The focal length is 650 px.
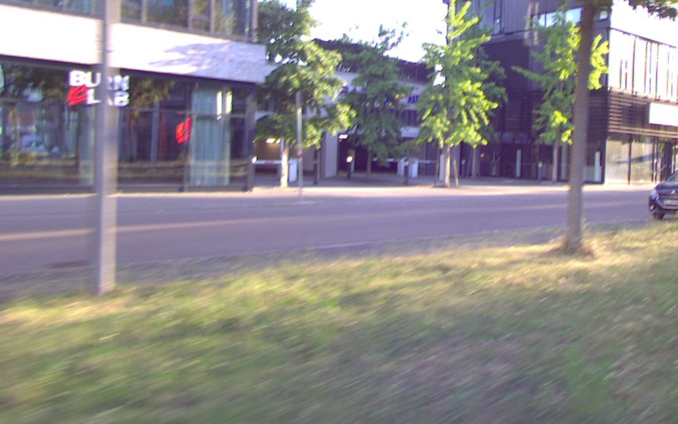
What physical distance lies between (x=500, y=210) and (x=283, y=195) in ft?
21.2

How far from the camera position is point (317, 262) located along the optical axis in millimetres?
8304

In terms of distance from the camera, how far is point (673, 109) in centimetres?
3469

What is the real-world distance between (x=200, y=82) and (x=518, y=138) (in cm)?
2956

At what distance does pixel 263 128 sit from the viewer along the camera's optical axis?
21924 millimetres

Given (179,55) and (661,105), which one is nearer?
(179,55)

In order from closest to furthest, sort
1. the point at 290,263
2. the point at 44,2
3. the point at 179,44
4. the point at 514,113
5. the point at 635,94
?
the point at 290,263
the point at 44,2
the point at 179,44
the point at 635,94
the point at 514,113

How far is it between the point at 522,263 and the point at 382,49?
24260 millimetres

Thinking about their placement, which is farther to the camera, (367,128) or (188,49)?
(367,128)

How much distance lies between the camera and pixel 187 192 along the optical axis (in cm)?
1920

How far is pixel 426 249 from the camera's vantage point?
950 centimetres

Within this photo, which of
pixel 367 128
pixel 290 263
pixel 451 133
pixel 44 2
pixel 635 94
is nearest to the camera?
pixel 290 263

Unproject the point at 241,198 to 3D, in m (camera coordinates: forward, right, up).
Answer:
(18.11, -2.63, 0.36)

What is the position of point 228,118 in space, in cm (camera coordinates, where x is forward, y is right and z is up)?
(2098, -349, 289)

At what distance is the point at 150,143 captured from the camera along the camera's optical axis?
84.6 ft

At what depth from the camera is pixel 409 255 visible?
8745 mm

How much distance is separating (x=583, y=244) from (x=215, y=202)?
10.1 m

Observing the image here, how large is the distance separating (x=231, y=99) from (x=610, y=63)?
21.0 metres

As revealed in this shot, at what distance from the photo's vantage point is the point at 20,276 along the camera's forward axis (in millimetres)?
8029

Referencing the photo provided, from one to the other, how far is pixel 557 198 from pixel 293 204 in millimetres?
10070

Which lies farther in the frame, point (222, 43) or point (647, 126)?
point (647, 126)

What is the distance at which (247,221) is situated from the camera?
44.5 ft

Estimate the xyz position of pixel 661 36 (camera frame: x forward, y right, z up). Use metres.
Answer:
(34.66, 18.25, 9.54)
